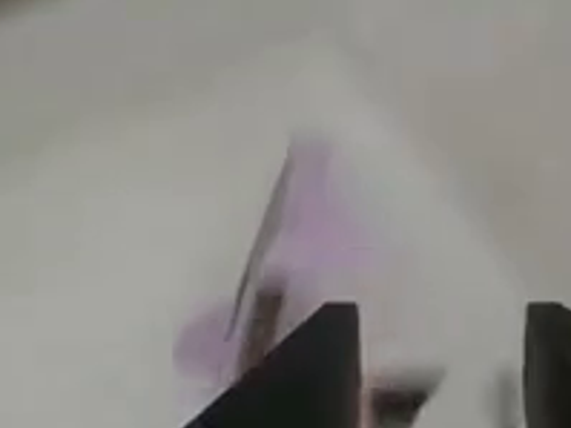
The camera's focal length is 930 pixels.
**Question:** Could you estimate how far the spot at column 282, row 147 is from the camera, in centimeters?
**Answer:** 20.8

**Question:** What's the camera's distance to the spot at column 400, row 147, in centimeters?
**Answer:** 21.0

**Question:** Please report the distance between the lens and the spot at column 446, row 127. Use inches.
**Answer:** 7.7

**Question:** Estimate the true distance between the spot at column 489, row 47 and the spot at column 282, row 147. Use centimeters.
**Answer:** 5.5

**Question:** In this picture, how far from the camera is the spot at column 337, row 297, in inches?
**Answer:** 7.5

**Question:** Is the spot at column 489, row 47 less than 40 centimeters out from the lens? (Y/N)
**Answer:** Y

